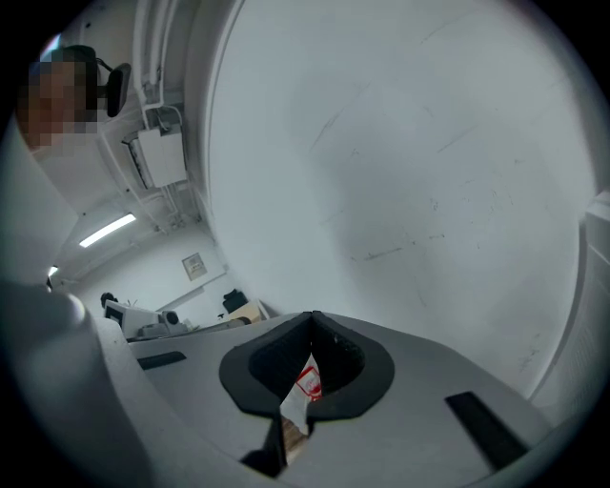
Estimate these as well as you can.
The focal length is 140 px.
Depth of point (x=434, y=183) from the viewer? 17.3 centimeters.
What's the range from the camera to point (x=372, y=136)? 20.9 centimeters.
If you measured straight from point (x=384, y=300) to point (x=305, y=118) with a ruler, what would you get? 49.5 centimeters.
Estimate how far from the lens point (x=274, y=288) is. 92.1 centimeters.
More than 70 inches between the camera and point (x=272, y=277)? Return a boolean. False
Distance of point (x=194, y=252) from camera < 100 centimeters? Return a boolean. False
